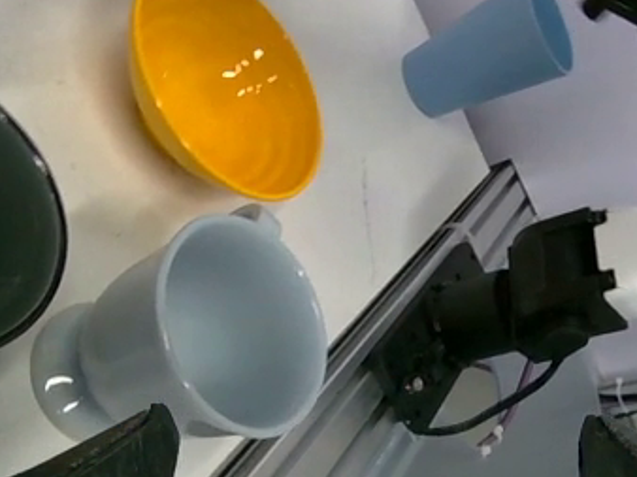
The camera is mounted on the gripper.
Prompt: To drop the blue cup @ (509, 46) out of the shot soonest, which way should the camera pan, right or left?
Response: left

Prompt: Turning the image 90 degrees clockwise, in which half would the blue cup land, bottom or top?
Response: bottom

